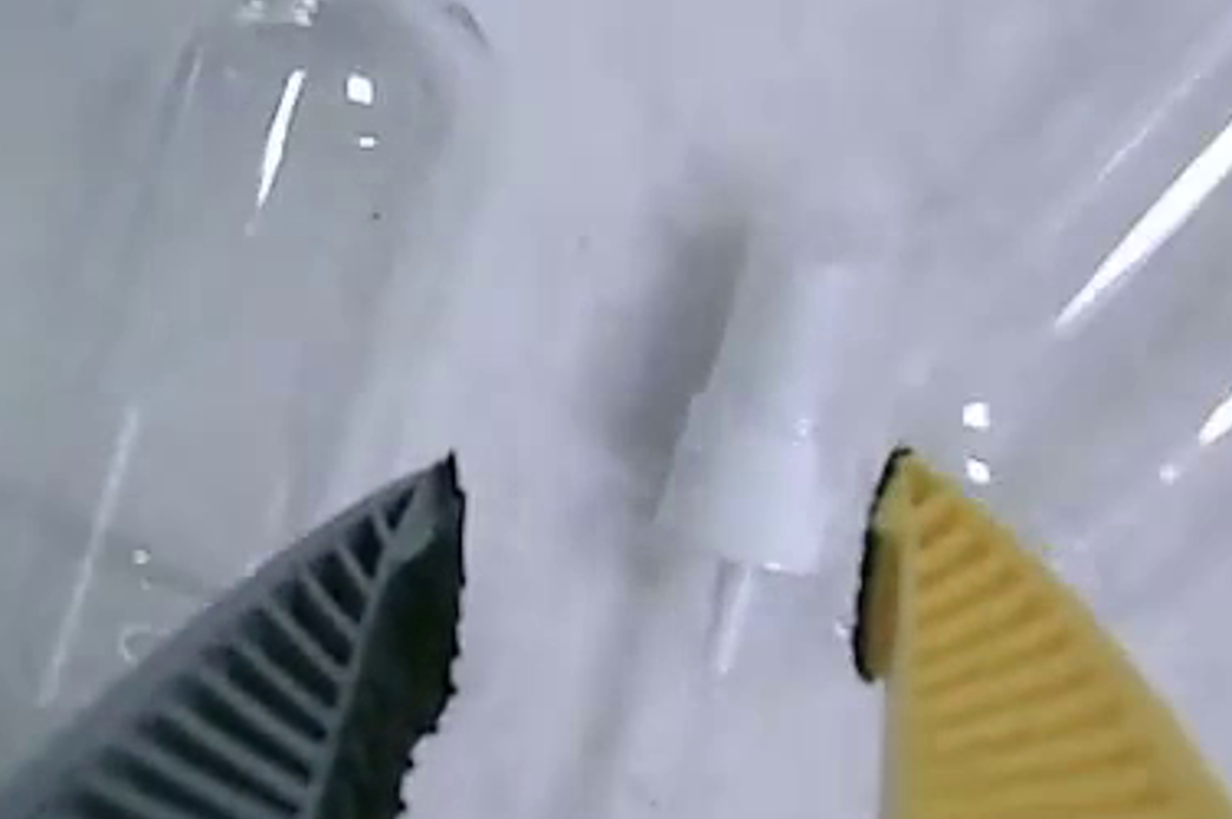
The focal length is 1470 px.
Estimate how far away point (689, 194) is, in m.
0.198
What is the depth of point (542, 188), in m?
0.201
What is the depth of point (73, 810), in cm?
8.9
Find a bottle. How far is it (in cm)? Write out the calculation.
Location: (289, 191)
Opposite edges: (111, 228), (397, 333)
Size in the image = sqrt((397 - 111)**2 + (333 - 228)**2) = 305 px
Physical size ~ 4.3 cm
Distance from the camera = focal length * physical size / size in the image = 1470 * 4.3 / 305 = 20.7 cm
